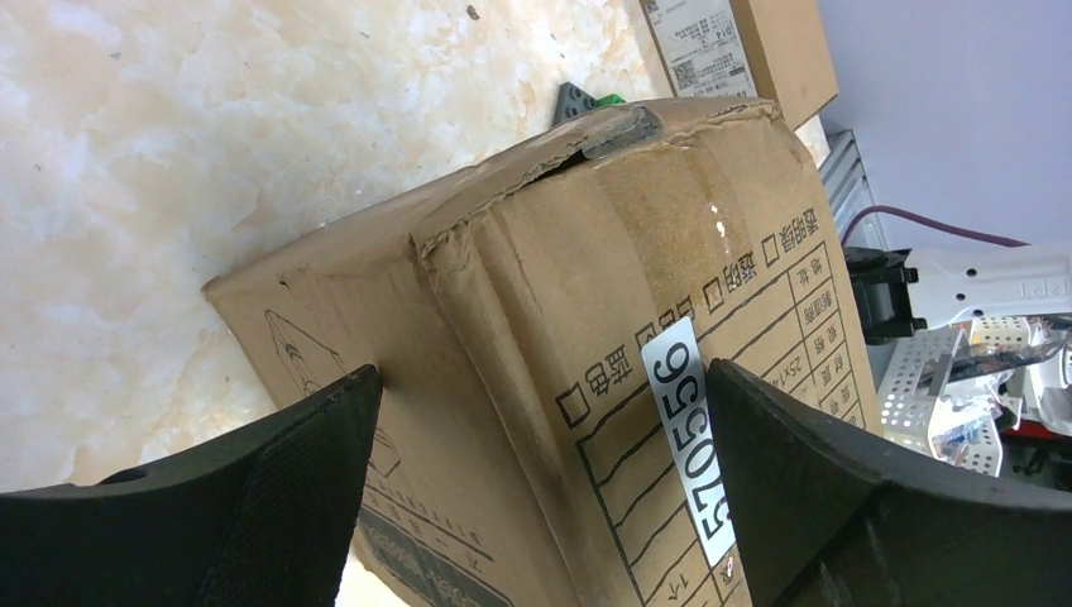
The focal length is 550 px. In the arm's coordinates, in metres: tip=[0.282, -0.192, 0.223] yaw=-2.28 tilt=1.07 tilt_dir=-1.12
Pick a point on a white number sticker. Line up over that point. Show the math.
White number sticker: pixel (671, 353)
Where the gripper would land: (545, 374)
Error right in the picture ≈ 0.020 m
Error up in the picture ≈ 0.006 m
Picture right, in the arm's axes = (cos(yaw), sin(yaw)) = (cos(-2.28), sin(-2.28)) = (-0.651, -0.759)
Picture up, in the arm's axes = (-sin(yaw), cos(yaw)) = (0.759, -0.651)
Move = error right × picture right + error up × picture up = 0.020 × (-0.651, -0.759) + 0.006 × (0.759, -0.651) = (-0.008, -0.019) m
Goal = tip + move = (0.282, -0.192) + (-0.008, -0.019) = (0.274, -0.211) m
Distance to move = √((-0.008)² + (-0.019)²) = 0.021 m
Lined up to begin with (within 0.02 m)? 0.021 ≥ 0.02, so no
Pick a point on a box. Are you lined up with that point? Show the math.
Box: pixel (742, 47)
Where the gripper would land: (545, 374)
Error right in the picture ≈ 0.302 m
Error up in the picture ≈ 0.254 m
Picture right, in the arm's axes = (cos(yaw), sin(yaw)) = (cos(-2.28), sin(-2.28)) = (-0.651, -0.759)
Picture up, in the arm's axes = (-sin(yaw), cos(yaw)) = (0.759, -0.651)
Move = error right × picture right + error up × picture up = 0.302 × (-0.651, -0.759) + 0.254 × (0.759, -0.651) = (-0.004, -0.395) m
Goal = tip + move = (0.282, -0.192) + (-0.004, -0.395) = (0.278, -0.587) m
Distance to move = √((-0.004)² + (-0.395)²) = 0.395 m
Lined up (within 0.02 m)? 0.395 ≥ 0.02, so no
